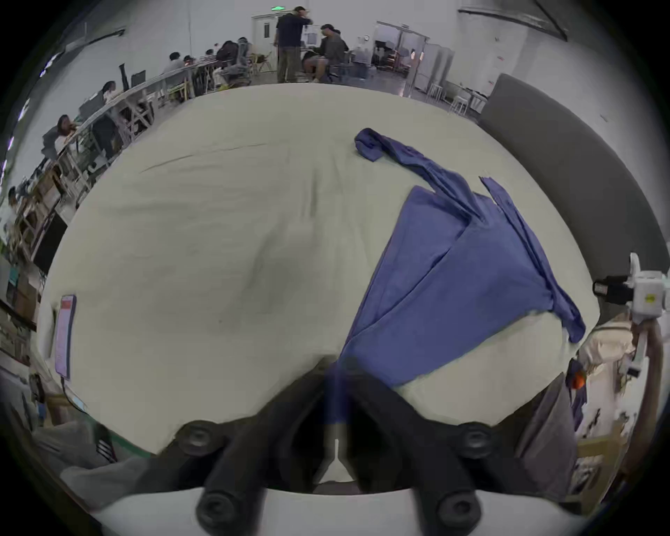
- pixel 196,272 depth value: 21.2 cm
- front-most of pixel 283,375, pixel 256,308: pixel 283,375
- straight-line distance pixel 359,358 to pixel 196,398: 18.1 cm
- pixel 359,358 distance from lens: 19.1 cm
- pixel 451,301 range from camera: 23.3 cm
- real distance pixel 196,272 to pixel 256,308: 9.7 cm
